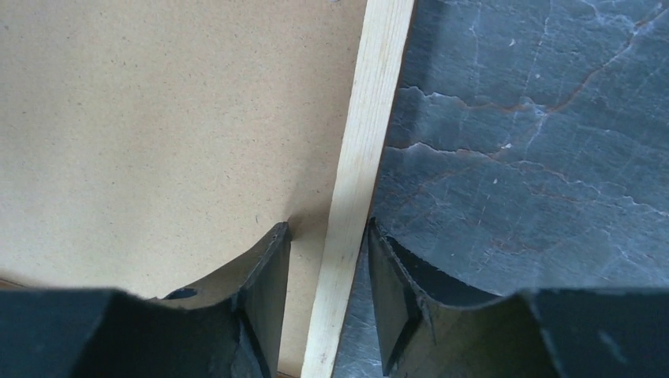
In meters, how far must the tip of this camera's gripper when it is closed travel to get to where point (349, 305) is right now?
0.049

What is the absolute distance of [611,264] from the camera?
0.448ft

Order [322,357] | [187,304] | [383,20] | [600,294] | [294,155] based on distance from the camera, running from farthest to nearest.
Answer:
[322,357] → [294,155] → [383,20] → [187,304] → [600,294]

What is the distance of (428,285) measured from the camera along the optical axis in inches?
3.10

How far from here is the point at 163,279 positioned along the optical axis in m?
0.186

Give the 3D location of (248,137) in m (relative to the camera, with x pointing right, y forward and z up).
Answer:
(-0.036, 0.147, 0.023)

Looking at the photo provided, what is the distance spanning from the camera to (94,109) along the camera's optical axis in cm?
15.7

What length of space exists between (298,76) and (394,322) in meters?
0.097

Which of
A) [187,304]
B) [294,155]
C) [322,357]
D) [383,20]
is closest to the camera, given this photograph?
[187,304]

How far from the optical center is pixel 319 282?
0.152 metres

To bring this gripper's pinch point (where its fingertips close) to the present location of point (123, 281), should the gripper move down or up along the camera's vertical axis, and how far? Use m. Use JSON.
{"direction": "down", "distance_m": 0.036}

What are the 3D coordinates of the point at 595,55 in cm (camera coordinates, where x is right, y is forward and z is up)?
(8.9, 11.5, 4.6)

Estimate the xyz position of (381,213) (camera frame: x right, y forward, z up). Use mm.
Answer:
(22, 152, -10)

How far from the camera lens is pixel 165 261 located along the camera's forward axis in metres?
0.181

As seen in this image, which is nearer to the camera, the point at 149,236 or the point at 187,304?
the point at 187,304

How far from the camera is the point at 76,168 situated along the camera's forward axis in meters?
0.172

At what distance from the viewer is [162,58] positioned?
0.142 m

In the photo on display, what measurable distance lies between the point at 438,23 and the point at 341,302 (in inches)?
4.71

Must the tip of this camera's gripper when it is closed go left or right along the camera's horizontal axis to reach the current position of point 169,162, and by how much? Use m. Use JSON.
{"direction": "left", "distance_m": 0.074}

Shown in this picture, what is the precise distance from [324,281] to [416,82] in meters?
0.092

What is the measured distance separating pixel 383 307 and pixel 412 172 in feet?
0.200

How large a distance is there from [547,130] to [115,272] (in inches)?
8.87

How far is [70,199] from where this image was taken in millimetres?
180

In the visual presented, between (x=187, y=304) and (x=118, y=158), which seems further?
(x=118, y=158)

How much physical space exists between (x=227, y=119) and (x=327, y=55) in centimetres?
5.1

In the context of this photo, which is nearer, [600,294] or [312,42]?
[600,294]

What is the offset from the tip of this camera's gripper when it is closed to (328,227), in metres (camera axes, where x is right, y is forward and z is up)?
(0.000, -0.007, 0.001)
